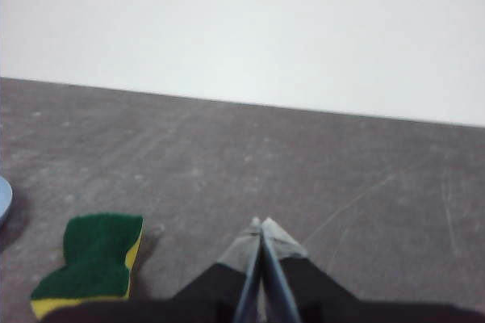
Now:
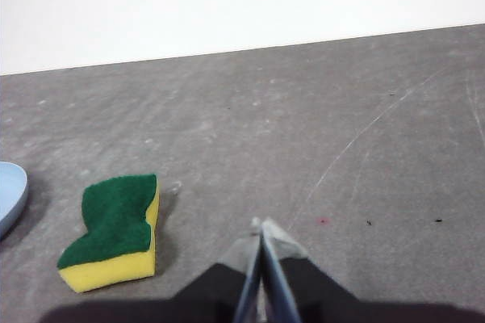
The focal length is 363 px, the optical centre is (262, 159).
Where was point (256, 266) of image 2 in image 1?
on the gripper
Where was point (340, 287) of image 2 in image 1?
on the gripper
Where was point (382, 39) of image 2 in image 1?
[371, 120]
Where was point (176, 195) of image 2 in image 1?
[157, 239]
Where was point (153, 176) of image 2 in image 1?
[140, 219]
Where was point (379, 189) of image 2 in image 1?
[353, 270]
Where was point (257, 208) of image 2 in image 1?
hidden
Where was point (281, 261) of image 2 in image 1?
on the gripper
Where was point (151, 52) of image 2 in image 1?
[154, 87]
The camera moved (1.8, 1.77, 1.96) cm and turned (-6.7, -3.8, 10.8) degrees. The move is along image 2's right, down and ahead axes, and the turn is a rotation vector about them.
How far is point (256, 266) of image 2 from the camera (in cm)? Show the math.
Match in image 1: it moves with the camera, so can't triangulate
Estimated depth ≈ 10.8 cm
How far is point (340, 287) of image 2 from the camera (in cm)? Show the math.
Match in image 1: it moves with the camera, so can't triangulate
Estimated depth ≈ 8.5 cm
